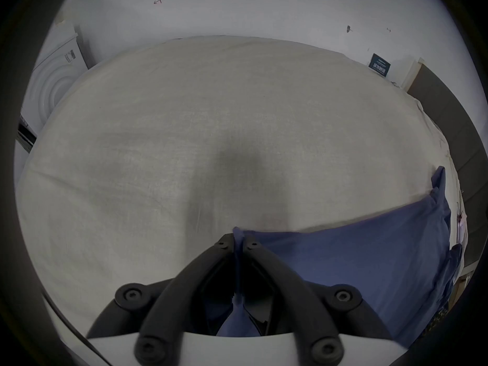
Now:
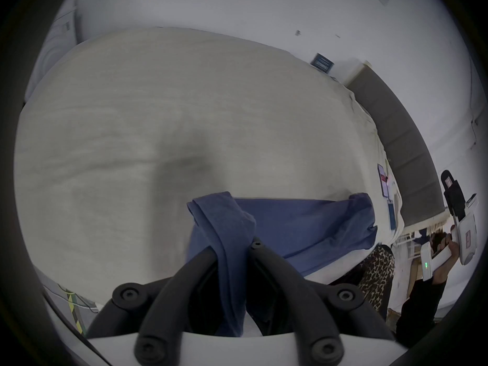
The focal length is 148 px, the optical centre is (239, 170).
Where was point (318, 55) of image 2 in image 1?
[374, 56]
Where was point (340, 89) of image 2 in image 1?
[408, 99]
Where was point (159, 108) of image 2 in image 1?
[175, 220]
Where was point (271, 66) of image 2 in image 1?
[347, 76]
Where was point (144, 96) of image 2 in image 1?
[139, 174]
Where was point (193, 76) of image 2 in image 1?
[246, 106]
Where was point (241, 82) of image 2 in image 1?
[337, 113]
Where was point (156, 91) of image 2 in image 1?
[165, 156]
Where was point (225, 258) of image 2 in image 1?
on the gripper
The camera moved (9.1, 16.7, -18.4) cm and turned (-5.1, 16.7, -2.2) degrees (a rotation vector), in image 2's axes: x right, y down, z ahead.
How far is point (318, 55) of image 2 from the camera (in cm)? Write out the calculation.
Match in image 1: (374, 56)
Lens distortion: too large to triangulate
Estimated depth ≈ 77.1 cm
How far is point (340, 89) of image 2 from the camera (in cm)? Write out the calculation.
Match in image 1: (408, 99)
Lens distortion: too large to triangulate
Estimated depth ≈ 76.5 cm
